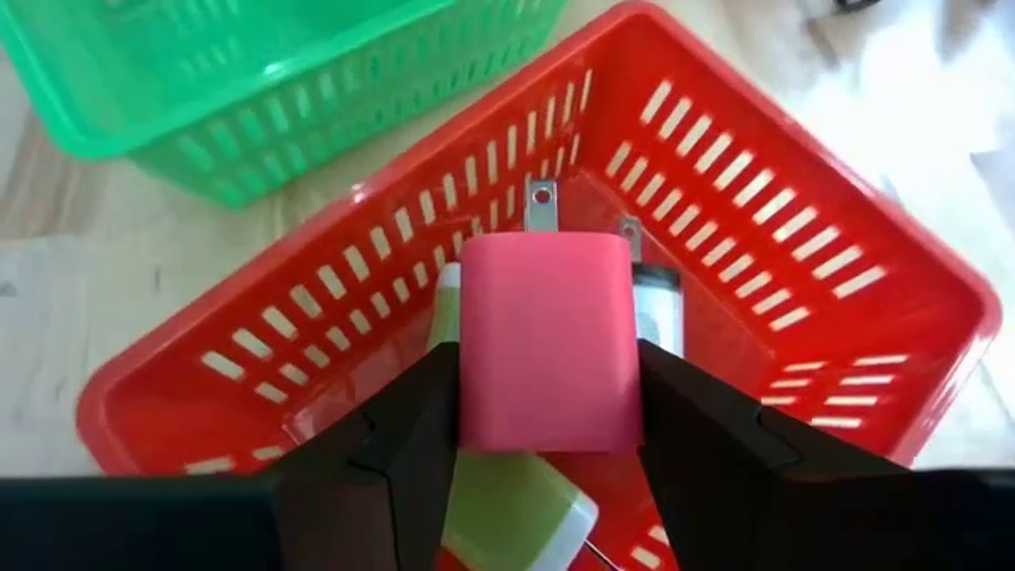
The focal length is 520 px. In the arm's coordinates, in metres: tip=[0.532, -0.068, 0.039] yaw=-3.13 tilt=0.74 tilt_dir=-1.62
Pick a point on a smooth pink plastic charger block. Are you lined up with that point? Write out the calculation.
Smooth pink plastic charger block: at (549, 340)
Where the gripper would land if lowered straight down: (557, 372)
Gap right in the image ≈ -0.004 m
Gap up in the image ≈ 0.002 m
Image right, in the arm's axes = (cos(yaw), sin(yaw)) = (cos(-3.13), sin(-3.13)) = (-1.000, -0.012)
Image up, in the arm's axes = (-sin(yaw), cos(yaw)) = (0.012, -1.000)
Move = gap right × image right + gap up × image up = -0.004 × (-1.000, -0.012) + 0.002 × (0.012, -1.000) = (0.004, -0.002) m
Target = tip + move = (0.532, -0.068) + (0.004, -0.002) = (0.536, -0.070) m
Distance to move = √(0.004² + (-0.002)²) = 0.004 m
Lined up (within 0.02 m)? 0.004 < 0.02, so yes
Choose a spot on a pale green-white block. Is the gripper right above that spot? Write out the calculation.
Pale green-white block: at (508, 516)
Where the gripper would land if lowered straight down: (557, 372)
Gap right in the image ≈ -0.010 m
Gap up in the image ≈ -0.029 m
Image right, in the arm's axes = (cos(yaw), sin(yaw)) = (cos(-3.13), sin(-3.13)) = (-1.000, -0.012)
Image up, in the arm's axes = (-sin(yaw), cos(yaw)) = (0.012, -1.000)
Move = gap right × image right + gap up × image up = -0.010 × (-1.000, -0.012) + (-0.029) × (0.012, -1.000) = (0.010, 0.029) m
Target = tip + move = (0.532, -0.068) + (0.010, 0.029) = (0.542, -0.039) m
Distance to move = √(0.010² + 0.029²) = 0.031 m
Lined up (within 0.02 m)? 0.031 ≥ 0.02, so no
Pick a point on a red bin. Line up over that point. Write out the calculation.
Red bin: at (746, 238)
Where the gripper would land if lowered straight down: (557, 372)
Gap right in the image ≈ 0.059 m
Gap up in the image ≈ 0.043 m
Image right, in the arm's axes = (cos(yaw), sin(yaw)) = (cos(-3.13), sin(-3.13)) = (-1.000, -0.012)
Image up, in the arm's axes = (-sin(yaw), cos(yaw)) = (0.012, -1.000)
Move = gap right × image right + gap up × image up = 0.059 × (-1.000, -0.012) + 0.043 × (0.012, -1.000) = (-0.058, -0.044) m
Target = tip + move = (0.532, -0.068) + (-0.058, -0.044) = (0.474, -0.112) m
Distance to move = √((-0.058)² + (-0.044)²) = 0.073 m
Lined up before moving (within 0.02 m)? 0.073 ≥ 0.02, so no
